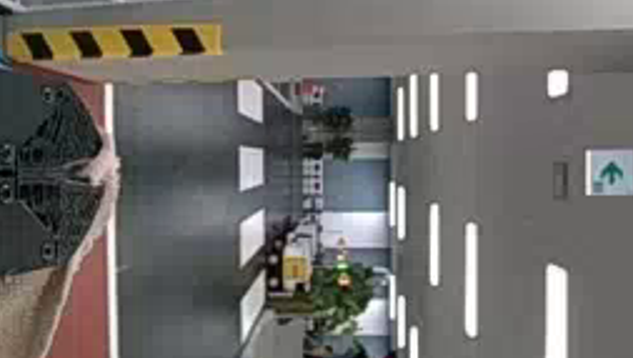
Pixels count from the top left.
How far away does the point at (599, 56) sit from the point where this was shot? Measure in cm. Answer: 217.0 cm.
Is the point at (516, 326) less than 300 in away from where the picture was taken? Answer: Yep.
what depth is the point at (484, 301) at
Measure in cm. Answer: 573.4 cm.
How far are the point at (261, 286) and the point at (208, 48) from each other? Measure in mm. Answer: 6440 mm.
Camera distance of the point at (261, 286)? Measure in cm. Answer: 795.7 cm.
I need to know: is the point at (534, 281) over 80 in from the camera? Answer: Yep.
